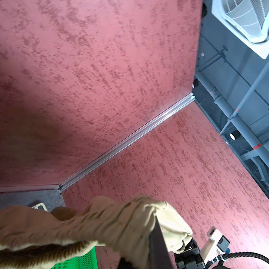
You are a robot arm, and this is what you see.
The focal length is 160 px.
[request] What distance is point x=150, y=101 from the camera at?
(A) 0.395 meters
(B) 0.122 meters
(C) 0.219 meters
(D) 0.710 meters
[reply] D
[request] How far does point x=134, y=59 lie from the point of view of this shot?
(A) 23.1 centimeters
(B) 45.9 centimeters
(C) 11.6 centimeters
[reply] B
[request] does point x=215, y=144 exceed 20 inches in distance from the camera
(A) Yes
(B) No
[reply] A
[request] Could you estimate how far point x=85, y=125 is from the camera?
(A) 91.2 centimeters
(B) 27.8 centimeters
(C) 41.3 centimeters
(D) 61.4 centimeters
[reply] D
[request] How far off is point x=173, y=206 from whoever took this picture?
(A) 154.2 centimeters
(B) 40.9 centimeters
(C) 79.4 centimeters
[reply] C
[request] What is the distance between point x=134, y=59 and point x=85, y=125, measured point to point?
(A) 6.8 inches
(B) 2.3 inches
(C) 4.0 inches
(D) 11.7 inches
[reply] D
